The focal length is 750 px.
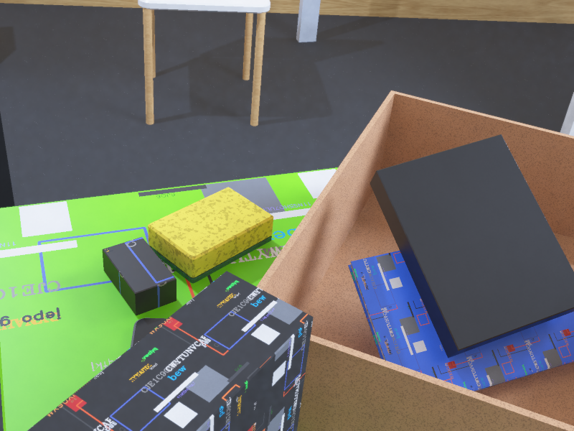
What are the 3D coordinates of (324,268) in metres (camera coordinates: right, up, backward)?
(0.037, -0.052, -0.736)

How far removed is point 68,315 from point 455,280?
0.34 metres

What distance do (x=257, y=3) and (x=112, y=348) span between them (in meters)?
2.04

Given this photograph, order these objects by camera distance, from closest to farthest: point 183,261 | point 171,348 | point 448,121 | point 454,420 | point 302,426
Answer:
point 171,348
point 454,420
point 302,426
point 183,261
point 448,121

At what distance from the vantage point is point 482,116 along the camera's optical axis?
0.80 meters

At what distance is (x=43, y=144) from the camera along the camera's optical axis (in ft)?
8.35

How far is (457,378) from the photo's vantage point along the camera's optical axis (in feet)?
2.05

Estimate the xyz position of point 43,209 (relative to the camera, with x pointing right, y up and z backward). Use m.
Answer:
(-0.259, 0.006, -0.798)

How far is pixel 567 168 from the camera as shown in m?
0.79

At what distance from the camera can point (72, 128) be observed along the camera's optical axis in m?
2.65

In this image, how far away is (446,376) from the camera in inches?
24.53

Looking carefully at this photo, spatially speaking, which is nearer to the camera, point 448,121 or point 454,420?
point 454,420

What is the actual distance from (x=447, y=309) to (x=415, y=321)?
34 millimetres

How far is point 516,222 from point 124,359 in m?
0.41

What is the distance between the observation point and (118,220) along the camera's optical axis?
79.3 cm

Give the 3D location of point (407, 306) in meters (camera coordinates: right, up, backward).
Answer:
(0.104, -0.078, -0.643)

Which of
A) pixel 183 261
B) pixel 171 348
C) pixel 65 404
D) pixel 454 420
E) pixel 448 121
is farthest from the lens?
pixel 448 121

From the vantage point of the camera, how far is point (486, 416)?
0.48 m

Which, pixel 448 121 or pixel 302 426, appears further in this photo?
pixel 448 121

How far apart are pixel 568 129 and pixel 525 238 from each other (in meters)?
2.16

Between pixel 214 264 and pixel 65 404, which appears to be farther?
pixel 214 264

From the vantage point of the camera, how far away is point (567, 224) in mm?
826

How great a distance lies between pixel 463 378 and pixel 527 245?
128mm
